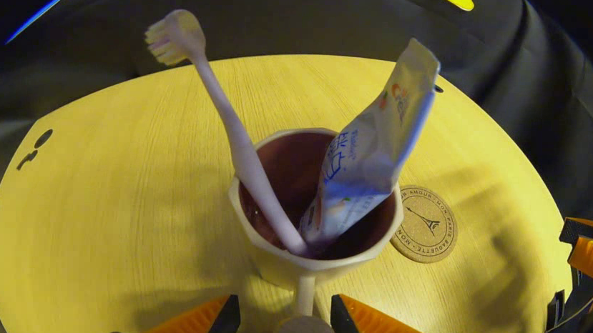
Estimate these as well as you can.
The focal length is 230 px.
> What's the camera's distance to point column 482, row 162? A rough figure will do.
29 centimeters
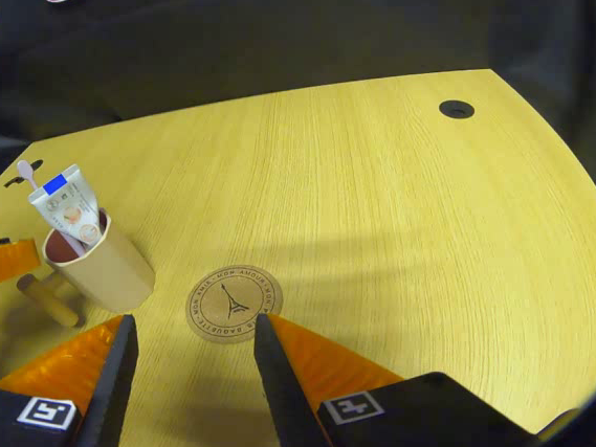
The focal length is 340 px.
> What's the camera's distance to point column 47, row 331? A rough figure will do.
29 centimeters
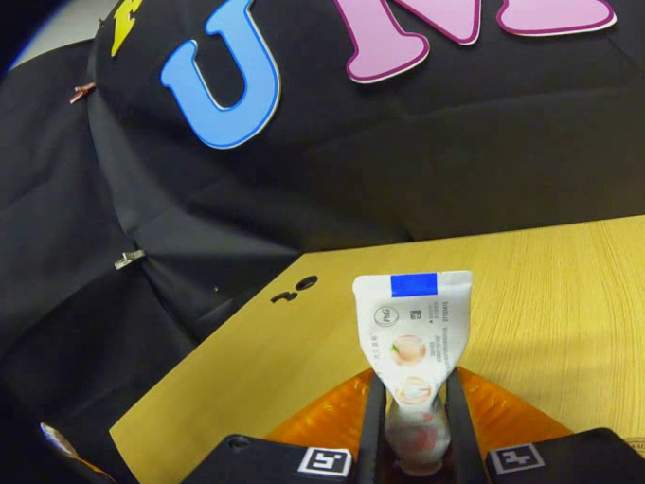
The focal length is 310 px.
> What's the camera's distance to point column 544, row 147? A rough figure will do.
30 centimeters
